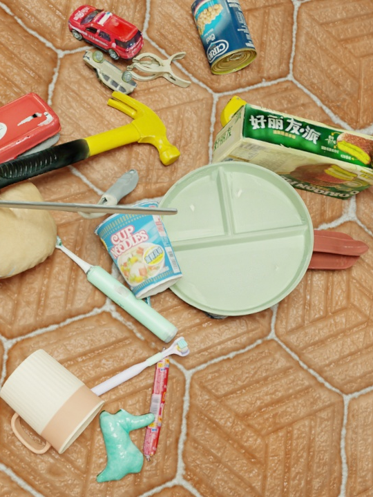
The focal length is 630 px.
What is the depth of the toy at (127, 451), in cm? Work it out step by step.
Edge pixels: (121, 408), (121, 479)
Physical size: about 9.3 cm
Size in pixels = 479 - 408 = 71 px
Depth = focal length * physical size / size in pixels = 630 * 9.3 / 71 = 82.5 cm
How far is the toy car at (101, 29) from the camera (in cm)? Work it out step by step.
Edge pixels: (71, 13), (140, 51)
Physical size: about 11.7 cm
Size in pixels = sqrt((140 - 71)^2 + (51 - 13)^2) = 79 px
Depth = focal length * physical size / size in pixels = 630 * 11.7 / 79 = 93.3 cm
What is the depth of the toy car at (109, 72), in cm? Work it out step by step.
Edge pixels: (83, 55), (133, 90)
Physical size: about 9.1 cm
Size in pixels = sqrt((133 - 83)^2 + (90 - 55)^2) = 61 px
Depth = focal length * physical size / size in pixels = 630 * 9.1 / 61 = 94.0 cm
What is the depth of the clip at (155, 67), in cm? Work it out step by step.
Edge pixels: (126, 67), (190, 83)
Physical size: about 10.1 cm
Size in pixels = sqrt((190 - 126)^2 + (83 - 67)^2) = 66 px
Depth = focal length * physical size / size in pixels = 630 * 10.1 / 66 = 96.4 cm
